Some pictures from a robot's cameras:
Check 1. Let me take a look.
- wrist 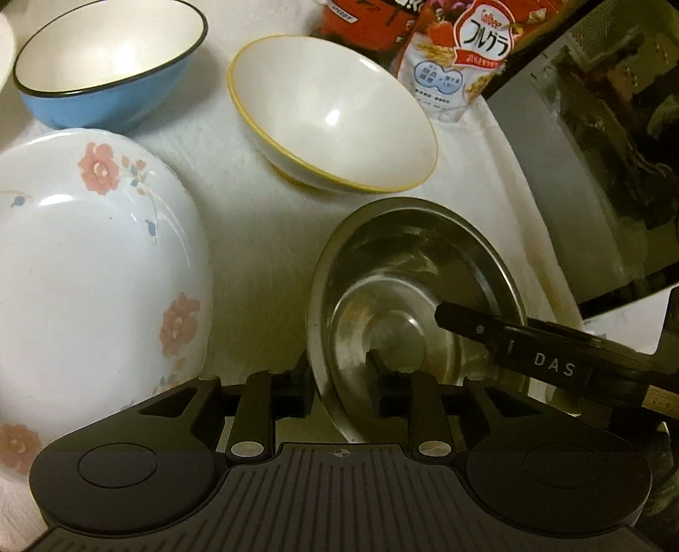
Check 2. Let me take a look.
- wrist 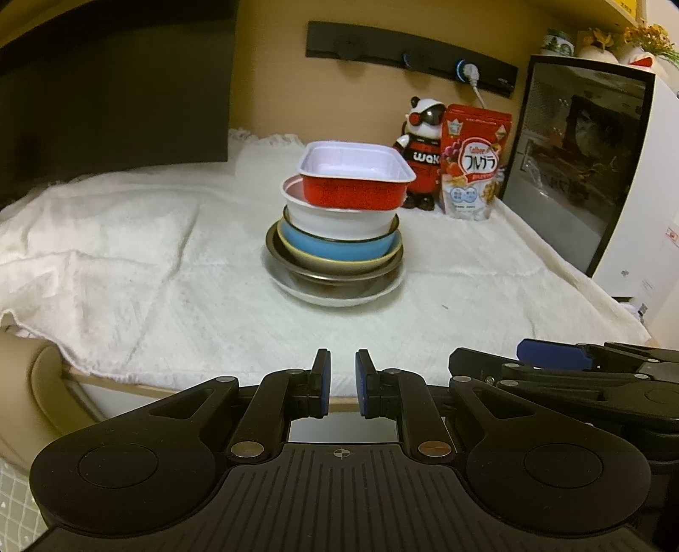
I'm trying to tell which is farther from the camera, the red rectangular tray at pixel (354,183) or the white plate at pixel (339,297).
the white plate
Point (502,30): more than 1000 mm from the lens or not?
nope
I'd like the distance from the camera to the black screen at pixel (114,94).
440 mm
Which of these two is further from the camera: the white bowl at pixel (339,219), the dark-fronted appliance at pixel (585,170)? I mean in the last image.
the dark-fronted appliance
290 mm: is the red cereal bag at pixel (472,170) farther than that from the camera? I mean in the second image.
yep
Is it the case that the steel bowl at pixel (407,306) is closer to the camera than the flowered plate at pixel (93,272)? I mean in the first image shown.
nope
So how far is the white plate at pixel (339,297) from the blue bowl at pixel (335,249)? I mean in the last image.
57 mm
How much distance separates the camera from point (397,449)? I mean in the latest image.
60 mm
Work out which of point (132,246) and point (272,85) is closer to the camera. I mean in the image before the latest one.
point (132,246)
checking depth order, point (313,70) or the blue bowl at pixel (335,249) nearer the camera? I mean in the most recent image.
the blue bowl at pixel (335,249)
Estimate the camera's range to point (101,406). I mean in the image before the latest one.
117 mm
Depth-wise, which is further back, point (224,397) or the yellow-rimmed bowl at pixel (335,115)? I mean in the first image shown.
the yellow-rimmed bowl at pixel (335,115)
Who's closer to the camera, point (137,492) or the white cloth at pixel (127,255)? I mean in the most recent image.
point (137,492)
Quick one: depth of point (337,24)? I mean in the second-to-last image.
251 mm
